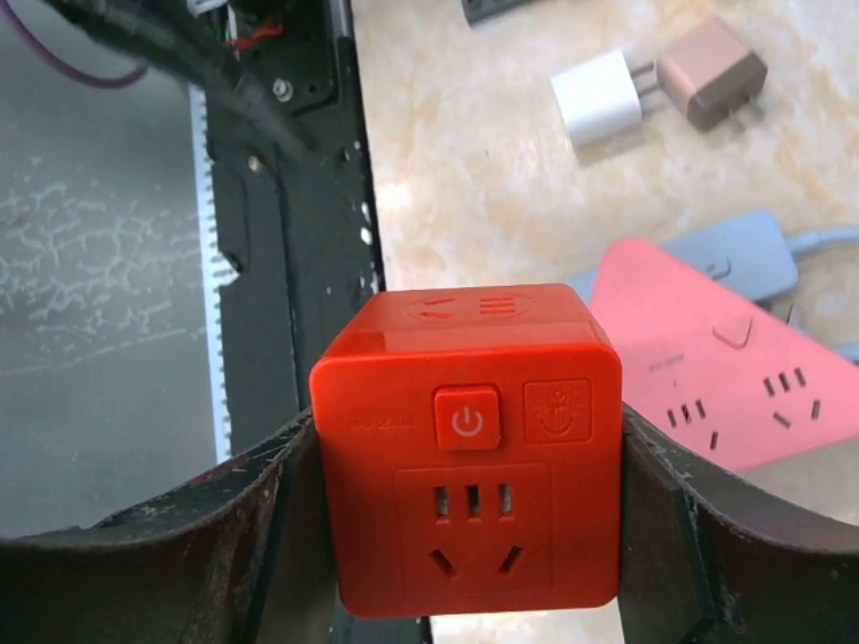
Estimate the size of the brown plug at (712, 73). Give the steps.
True span ≈ 4.9 cm
Edges: (684, 36), (738, 108)
Apparent span = √((738 − 684)² + (108 − 36)²) = 90 px
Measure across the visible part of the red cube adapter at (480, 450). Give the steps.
True span ≈ 5.6 cm
Edges: (323, 457), (620, 444)
Apparent span = √((620 − 323)² + (457 − 444)²) = 297 px
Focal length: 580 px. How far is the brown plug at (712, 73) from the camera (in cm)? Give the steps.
Depth = focal length × true span / apparent span = 580 × 4.9 / 90 = 31.6 cm
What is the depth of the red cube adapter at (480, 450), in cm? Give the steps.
Depth = focal length × true span / apparent span = 580 × 5.6 / 297 = 10.9 cm
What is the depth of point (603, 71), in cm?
32.0
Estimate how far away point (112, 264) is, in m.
0.419
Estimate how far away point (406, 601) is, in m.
0.119
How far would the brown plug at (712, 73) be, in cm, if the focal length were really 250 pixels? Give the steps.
Depth = focal length × true span / apparent span = 250 × 4.9 / 90 = 13.6 cm
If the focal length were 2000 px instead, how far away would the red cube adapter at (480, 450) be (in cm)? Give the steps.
Depth = focal length × true span / apparent span = 2000 × 5.6 / 297 = 37.7 cm
